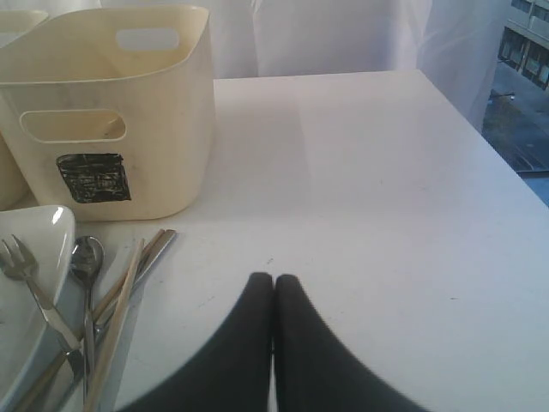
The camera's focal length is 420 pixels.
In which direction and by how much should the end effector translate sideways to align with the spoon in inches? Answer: 5.8 in left
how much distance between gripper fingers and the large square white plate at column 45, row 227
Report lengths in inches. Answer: 12.0 in
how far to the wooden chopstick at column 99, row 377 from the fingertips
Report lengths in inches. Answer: 7.5 in
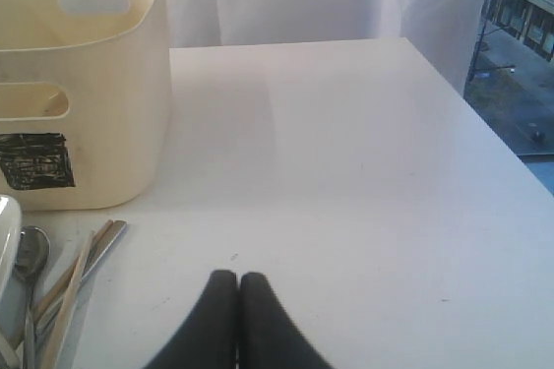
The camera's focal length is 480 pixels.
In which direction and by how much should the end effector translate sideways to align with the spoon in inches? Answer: 5.6 in left
